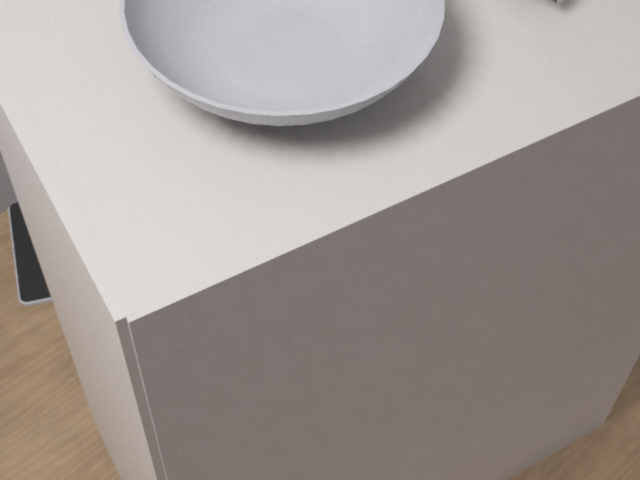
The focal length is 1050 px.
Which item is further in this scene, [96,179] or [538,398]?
[538,398]

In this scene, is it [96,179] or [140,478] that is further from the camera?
[140,478]

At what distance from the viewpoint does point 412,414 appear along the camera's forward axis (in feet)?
2.719

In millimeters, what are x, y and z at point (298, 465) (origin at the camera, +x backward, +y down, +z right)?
(-786, 169, -16)

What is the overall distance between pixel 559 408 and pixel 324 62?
0.521m

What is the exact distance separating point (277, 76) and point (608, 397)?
61.0 cm

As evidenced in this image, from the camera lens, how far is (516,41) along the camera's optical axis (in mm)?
659

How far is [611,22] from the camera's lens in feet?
2.201

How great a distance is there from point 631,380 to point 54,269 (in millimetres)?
702

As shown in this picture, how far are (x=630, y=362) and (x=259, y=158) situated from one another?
0.572 m

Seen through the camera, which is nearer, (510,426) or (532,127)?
(532,127)

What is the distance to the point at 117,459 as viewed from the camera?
101.8 centimetres

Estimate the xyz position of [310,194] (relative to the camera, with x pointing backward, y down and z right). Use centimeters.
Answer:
(-58.3, -2.5, -0.5)

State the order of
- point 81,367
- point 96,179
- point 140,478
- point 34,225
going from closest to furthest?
point 96,179, point 34,225, point 140,478, point 81,367

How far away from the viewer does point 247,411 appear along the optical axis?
0.675 meters

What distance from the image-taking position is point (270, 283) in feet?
1.883

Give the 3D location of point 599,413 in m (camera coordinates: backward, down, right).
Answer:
(-1.105, 0.183, 0.295)

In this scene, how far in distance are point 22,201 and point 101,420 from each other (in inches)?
11.71

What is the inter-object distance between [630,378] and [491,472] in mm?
230

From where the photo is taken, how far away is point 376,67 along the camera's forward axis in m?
0.629

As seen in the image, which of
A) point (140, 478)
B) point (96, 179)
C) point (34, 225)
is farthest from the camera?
point (140, 478)

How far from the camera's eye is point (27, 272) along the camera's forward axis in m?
1.246

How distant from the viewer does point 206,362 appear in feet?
1.973
